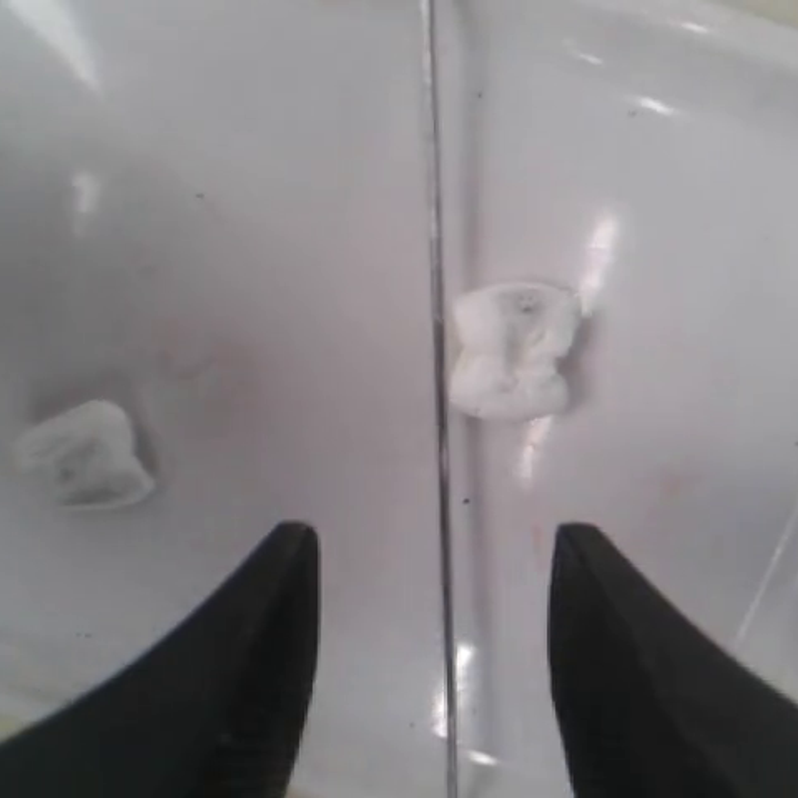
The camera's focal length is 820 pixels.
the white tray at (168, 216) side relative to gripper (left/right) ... left
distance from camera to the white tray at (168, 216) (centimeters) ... 17.9
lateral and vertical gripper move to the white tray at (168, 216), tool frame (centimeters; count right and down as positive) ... (-5.8, -4.0)
